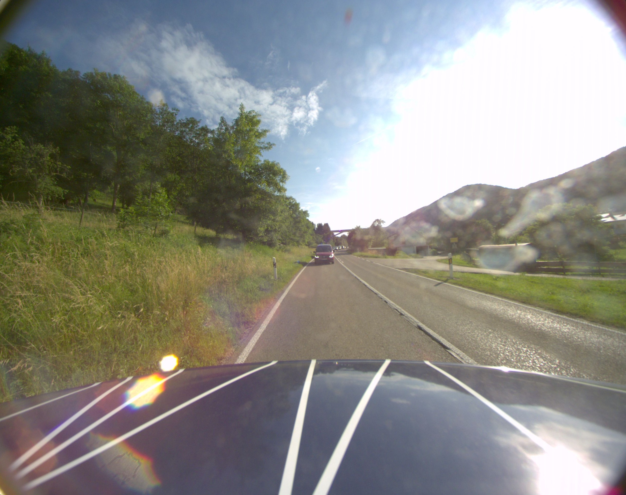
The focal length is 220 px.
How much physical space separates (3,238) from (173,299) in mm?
5033

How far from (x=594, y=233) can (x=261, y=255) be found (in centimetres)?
4611

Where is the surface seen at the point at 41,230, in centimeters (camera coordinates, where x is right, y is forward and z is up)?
(-779, 628, 56)

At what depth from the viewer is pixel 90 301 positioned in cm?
438

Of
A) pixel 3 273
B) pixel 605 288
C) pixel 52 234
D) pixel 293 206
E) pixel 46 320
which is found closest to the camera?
pixel 46 320

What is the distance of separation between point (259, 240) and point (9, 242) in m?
15.4

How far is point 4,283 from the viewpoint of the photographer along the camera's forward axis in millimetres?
3690

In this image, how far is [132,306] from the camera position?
188 inches

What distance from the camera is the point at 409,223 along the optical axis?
60.0m

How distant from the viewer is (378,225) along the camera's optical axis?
5033cm

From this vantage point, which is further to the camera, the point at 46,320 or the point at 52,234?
the point at 52,234

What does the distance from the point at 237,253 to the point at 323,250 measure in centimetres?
878

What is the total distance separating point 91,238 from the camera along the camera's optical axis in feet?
22.7

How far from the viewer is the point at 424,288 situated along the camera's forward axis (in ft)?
26.6

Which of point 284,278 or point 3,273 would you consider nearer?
point 3,273

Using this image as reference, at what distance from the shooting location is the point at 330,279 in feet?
36.7

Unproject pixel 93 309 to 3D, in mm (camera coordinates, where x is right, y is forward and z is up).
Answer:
(-3698, 3677, -1003)

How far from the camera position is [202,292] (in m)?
6.03

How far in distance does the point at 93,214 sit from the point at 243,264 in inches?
1037

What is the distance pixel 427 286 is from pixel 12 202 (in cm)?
4166

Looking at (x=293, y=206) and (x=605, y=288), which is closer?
(x=605, y=288)

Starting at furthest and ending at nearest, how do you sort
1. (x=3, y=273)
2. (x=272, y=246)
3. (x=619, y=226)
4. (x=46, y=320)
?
(x=619, y=226)
(x=272, y=246)
(x=3, y=273)
(x=46, y=320)

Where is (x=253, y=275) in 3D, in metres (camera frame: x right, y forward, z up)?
(-2.94, 10.60, -1.24)
